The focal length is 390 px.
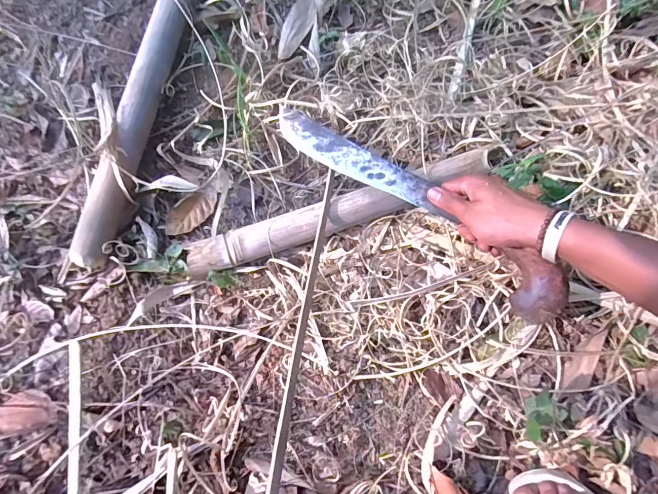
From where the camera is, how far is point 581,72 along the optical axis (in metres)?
0.537

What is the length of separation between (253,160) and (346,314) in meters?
0.241

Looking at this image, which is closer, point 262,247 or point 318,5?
point 262,247

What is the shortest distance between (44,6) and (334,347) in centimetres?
68.8

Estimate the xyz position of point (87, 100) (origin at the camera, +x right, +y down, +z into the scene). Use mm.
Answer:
(-342, -208, 561)

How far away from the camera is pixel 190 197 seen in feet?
1.733

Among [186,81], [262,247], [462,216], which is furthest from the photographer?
[186,81]

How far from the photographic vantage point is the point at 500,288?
1.529 feet

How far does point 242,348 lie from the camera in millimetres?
486

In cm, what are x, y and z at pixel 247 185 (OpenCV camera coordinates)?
(-10.9, -8.2, 52.8)

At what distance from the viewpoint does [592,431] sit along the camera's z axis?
1.420 ft

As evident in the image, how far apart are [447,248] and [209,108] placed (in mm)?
382

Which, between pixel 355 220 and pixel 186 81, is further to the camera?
pixel 186 81

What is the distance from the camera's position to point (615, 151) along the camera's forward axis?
1.691 feet

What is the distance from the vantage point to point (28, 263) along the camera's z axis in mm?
516

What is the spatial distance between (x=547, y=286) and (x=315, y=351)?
10.47 inches

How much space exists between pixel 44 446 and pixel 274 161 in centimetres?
43.1

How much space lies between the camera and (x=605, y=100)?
50.9cm

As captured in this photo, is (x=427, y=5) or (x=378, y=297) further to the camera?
(x=427, y=5)

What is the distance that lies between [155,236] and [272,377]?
0.236 m

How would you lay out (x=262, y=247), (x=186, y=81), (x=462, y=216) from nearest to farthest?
(x=462, y=216)
(x=262, y=247)
(x=186, y=81)

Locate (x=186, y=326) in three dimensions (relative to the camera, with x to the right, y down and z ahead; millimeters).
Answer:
(-175, 97, 491)

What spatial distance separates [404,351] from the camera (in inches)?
18.46
